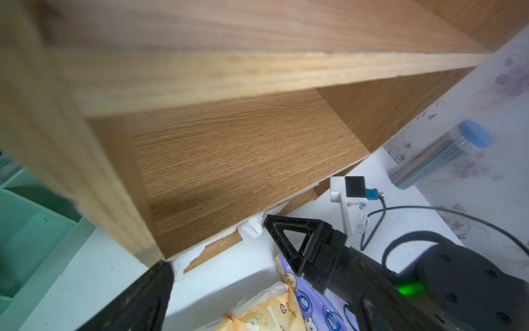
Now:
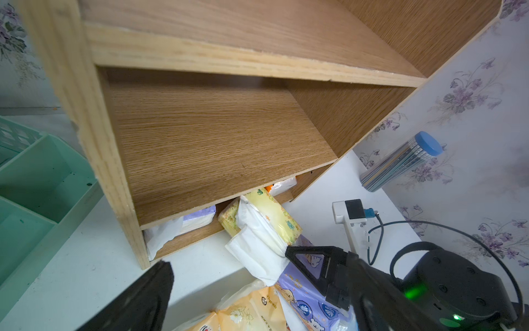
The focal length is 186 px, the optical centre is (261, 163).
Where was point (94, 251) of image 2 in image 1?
[113, 250]
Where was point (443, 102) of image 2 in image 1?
[494, 84]
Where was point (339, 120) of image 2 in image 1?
[370, 111]
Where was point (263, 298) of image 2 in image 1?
[282, 305]
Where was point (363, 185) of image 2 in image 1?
[392, 182]
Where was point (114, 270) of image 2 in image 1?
[132, 270]
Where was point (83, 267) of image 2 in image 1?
[103, 266]
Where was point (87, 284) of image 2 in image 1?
[107, 283]
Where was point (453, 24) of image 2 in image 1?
out of view
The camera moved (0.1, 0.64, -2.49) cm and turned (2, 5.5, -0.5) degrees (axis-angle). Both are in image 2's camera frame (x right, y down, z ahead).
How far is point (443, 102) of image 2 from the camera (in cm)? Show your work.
In image 1: (494, 84)
Lens distortion: small
Corrected for the turn = (494, 84) rotated by (-2, -5.5, 0.5) degrees = (451, 101)
Shift in x = 451 − 443 = 8 px, too small to triangulate
Depth by eye ≈ 55.0 cm
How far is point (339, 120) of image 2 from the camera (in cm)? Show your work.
In image 1: (370, 111)
Lens distortion: small
Corrected for the turn = (370, 111) rotated by (-2, -5.5, 0.5) degrees = (347, 121)
Shift in x = 347 − 339 = 8 px, too small to triangulate
Depth by eye ≈ 32.0 cm
